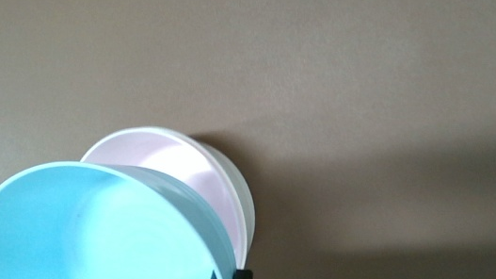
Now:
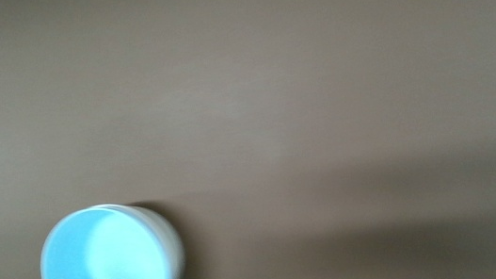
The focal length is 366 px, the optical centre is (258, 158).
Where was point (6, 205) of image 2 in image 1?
[25, 149]
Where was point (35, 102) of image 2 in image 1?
[52, 7]
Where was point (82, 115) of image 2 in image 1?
[109, 17]
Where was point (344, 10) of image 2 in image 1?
out of view
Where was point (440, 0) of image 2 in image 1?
out of view
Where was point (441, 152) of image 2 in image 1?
out of view
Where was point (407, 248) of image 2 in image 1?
out of view
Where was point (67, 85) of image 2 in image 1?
out of view
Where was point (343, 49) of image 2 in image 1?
out of view
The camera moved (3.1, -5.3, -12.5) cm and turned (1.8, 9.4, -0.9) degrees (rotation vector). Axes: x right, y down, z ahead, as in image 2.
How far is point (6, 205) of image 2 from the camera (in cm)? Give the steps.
In image 1: (25, 149)
Lens distortion: small
Without the rotation = (25, 149) rotated by (-1.8, -9.4, 0.9) degrees = (-70, 155)
Parallax in x = -70 - 6 = -76 px
Pixels from centre = -70 - 258 = -328 px
Depth = (focal length * move right - pixels from centre * move ahead) / parallax = (366 * 3.1 - (-328) * (-12.5)) / (-76) = (1134.6 - 4100) / (-76) = -2965.4 / (-76) = 39.0 cm
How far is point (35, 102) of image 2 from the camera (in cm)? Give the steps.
In image 1: (52, 7)
Lens distortion: small
Without the rotation = (52, 7) rotated by (-1.8, -9.4, 0.9) degrees = (-30, 0)
Parallax in y = 0 - 102 = -102 px
Pixels from centre = 0 - 158 = -158 px
Depth = (focal length * move down - pixels from centre * move ahead) / parallax = (366 * (-5.3) - (-158) * (-12.5)) / (-102) = (-1939.8 - 1975) / (-102) = -3914.8 / (-102) = 38.4 cm
